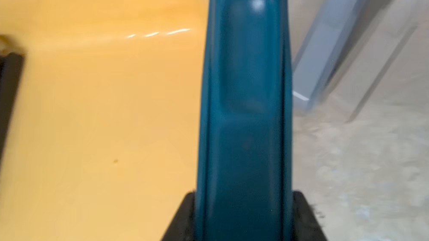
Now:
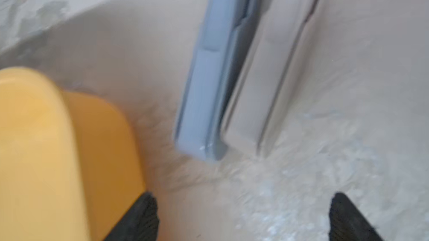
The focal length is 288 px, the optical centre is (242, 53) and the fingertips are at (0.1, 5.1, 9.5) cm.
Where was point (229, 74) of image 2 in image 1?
[341, 49]
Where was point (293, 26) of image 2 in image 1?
[404, 27]
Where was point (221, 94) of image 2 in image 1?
[332, 63]
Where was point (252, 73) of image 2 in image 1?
[364, 53]
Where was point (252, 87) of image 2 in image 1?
[361, 65]
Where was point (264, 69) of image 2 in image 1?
[373, 54]
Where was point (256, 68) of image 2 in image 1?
[367, 51]
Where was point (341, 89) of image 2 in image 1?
[419, 88]
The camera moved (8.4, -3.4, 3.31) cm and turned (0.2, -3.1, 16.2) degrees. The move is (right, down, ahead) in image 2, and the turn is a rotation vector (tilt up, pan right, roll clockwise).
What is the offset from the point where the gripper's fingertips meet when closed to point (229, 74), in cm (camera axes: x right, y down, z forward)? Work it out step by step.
Match in image 1: (341, 49)
Lens distortion: small
With the camera's turn undone = (341, 49) rotated by (-0.2, 3.1, -16.2) degrees = (353, 20)
Shift in x = 353 - 229 = 124 px
Pixels from centre = 353 - 242 = 111 px
Depth = (focal length × move right - pixels from centre × move ahead) / shift = (288 × 8.4 - 111 × 3.31) / 124 = (2419.2 - 367.41) / 124 = 2051.79 / 124 = 16.5 cm
Right of the camera = (x - centre x) × depth / focal length = (229 - 242) × 16.5 / 288 = -0.7 cm
Down from the camera = (y - centre y) × depth / focal length = (74 - 53) × 16.5 / 288 = 1.2 cm
Offset = (right, down, depth) - fingertips = (-0.7, 1.2, 16.5) - (0.1, 5.1, 9.5) = (-0.8, -3.9, 7.0) cm
Would closing now pinch that exact spot? no
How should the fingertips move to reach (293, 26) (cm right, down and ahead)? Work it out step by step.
Match in image 1: (404, 27)
Lens distortion: small
With the camera's turn undone = (404, 27) rotated by (-0.2, 3.1, -16.2) degrees = (411, -21)
Shift in x = 411 - 293 = 118 px
Pixels from centre = 411 - 242 = 169 px
Depth = (focal length × move right - pixels from centre × move ahead) / shift = (288 × 8.4 - 169 × 3.31) / 118 = (2419.2 - 559.39) / 118 = 1859.81 / 118 = 15.8 cm
Right of the camera = (x - centre x) × depth / focal length = (293 - 242) × 15.8 / 288 = 2.8 cm
Down from the camera = (y - centre y) × depth / focal length = (26 - 53) × 15.8 / 288 = -1.5 cm
Offset = (right, down, depth) - fingertips = (2.8, -1.5, 15.8) - (0.1, 5.1, 9.5) = (2.7, -6.6, 6.3) cm
Would closing now pinch that exact spot? no
